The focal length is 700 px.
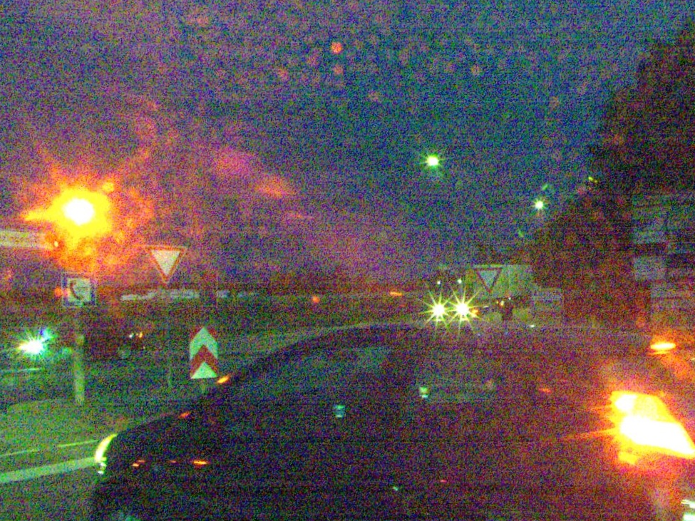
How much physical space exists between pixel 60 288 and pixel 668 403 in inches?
494

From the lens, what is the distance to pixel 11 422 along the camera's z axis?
1167cm

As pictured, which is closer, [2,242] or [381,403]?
[381,403]

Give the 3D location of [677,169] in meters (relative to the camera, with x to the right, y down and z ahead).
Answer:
(11.86, -3.22, 23.90)

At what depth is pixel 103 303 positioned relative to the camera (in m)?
16.0

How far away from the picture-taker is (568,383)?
8.01 feet

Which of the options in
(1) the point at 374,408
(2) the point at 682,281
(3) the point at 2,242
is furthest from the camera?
(2) the point at 682,281

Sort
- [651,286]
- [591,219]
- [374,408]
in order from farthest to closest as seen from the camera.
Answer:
[651,286] → [591,219] → [374,408]

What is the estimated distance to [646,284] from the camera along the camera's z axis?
26.1 meters

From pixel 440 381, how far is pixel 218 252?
42.6 ft

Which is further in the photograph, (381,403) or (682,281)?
(682,281)

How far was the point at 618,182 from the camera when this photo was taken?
26295 millimetres

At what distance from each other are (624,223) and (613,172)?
2819 mm

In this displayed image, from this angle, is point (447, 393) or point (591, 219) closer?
point (447, 393)

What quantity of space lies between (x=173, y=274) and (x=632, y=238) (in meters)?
18.8

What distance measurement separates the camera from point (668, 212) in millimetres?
24115

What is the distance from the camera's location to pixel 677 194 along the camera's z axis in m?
23.9

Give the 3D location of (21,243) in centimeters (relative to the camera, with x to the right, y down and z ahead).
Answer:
(-856, -37, 2068)

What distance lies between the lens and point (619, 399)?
235 cm

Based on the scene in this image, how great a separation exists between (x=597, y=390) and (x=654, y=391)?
0.73ft

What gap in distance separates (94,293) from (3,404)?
2.66 meters

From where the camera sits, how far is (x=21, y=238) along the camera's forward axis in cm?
2069

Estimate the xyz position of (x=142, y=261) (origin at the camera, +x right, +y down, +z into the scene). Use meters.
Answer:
(-3.88, 0.05, 14.60)
